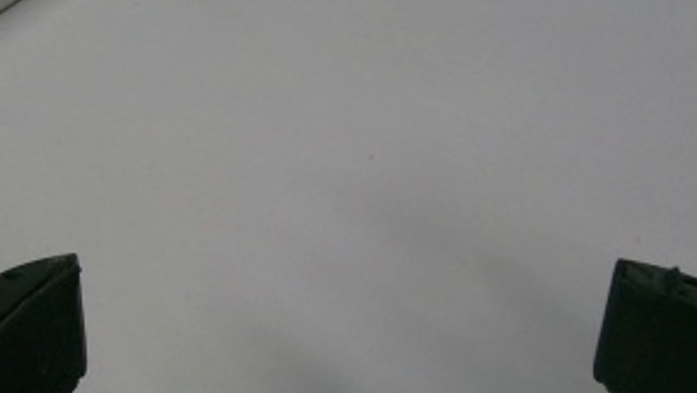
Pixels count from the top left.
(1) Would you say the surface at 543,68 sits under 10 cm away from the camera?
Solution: No.
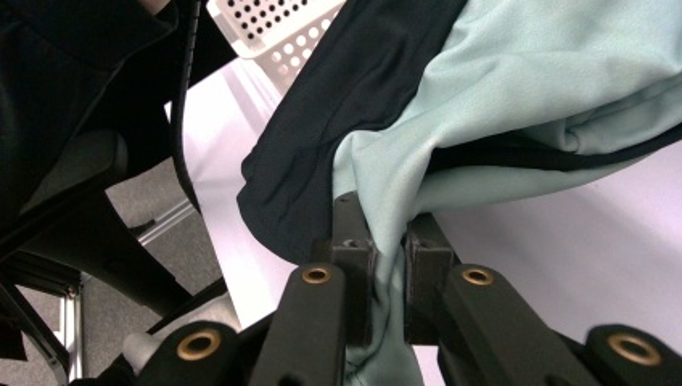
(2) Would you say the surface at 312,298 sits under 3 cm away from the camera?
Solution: No.
